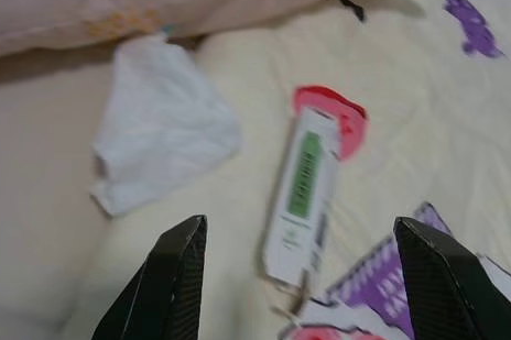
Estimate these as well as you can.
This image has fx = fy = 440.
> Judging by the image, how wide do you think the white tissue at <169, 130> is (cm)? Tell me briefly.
About 9.2 cm, judging by the image.
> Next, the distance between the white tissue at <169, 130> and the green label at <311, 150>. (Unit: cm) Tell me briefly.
Somewhere around 10.5 cm.
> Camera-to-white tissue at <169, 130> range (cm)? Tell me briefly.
28.6 cm, roughly.
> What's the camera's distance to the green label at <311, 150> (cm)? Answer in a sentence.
I'd estimate 32.4 cm.
